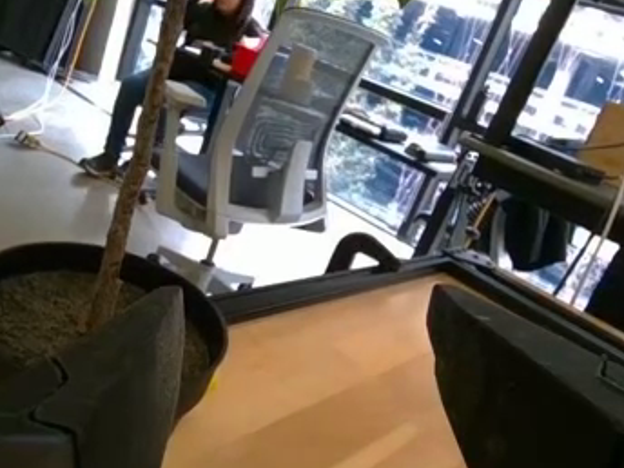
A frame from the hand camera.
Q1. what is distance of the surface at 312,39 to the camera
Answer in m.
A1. The depth of the surface at 312,39 is 1.643m.

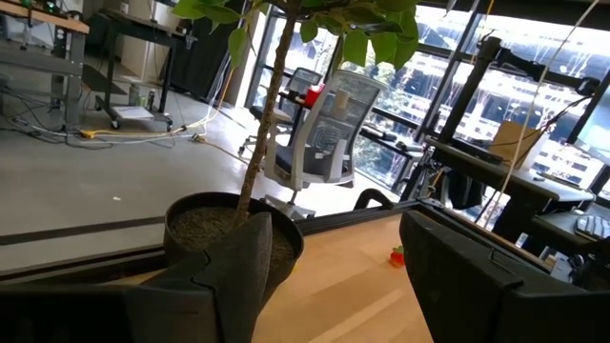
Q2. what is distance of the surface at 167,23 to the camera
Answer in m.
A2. The depth of the surface at 167,23 is 3.181m.

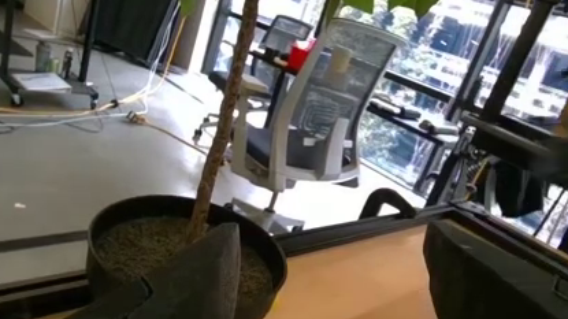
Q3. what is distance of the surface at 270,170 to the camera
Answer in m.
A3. The depth of the surface at 270,170 is 1.677m.

